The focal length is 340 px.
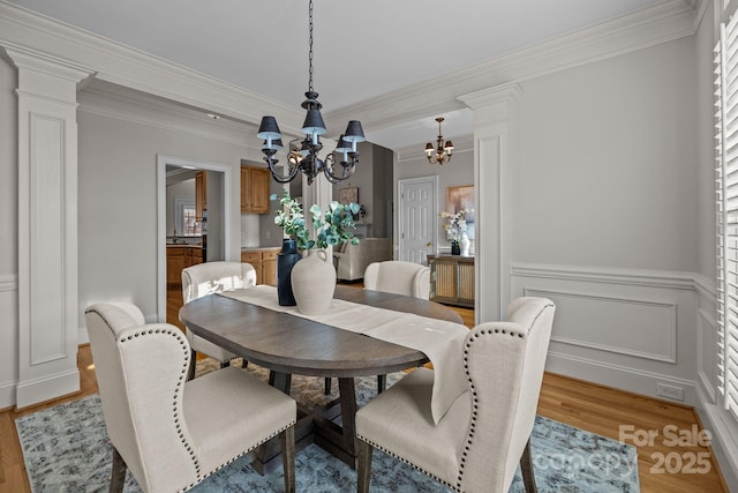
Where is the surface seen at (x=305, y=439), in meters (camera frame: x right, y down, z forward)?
(-0.34, 1.03, 1.83)

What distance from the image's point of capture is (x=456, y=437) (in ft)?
3.85

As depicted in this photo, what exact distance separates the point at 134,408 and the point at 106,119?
3.80 m

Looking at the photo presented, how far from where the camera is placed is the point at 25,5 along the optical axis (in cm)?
221

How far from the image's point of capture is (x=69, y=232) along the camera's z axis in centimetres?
249

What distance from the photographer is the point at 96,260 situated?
3613 mm

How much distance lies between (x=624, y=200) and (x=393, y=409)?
2.29 m

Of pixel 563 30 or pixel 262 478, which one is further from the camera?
pixel 563 30

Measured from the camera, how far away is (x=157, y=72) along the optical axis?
9.58ft

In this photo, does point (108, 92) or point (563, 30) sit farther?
point (108, 92)

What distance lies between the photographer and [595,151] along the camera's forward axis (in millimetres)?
2574

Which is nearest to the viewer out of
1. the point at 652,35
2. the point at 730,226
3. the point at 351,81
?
the point at 730,226

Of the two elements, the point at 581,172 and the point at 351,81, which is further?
the point at 351,81

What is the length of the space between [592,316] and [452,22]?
7.88ft

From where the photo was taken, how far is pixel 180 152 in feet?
13.7

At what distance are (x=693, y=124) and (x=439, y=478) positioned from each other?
2.65m

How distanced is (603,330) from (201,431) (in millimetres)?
2727

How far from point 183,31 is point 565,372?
12.8ft

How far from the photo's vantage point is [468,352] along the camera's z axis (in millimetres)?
1043

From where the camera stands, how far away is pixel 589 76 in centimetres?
260

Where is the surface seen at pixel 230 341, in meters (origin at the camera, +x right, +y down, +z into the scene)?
(-0.56, 0.38, 1.38)

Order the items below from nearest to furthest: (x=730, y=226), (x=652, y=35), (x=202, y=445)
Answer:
1. (x=202, y=445)
2. (x=730, y=226)
3. (x=652, y=35)

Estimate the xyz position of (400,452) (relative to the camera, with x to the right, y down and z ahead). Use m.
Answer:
(0.11, 0.74, 1.24)
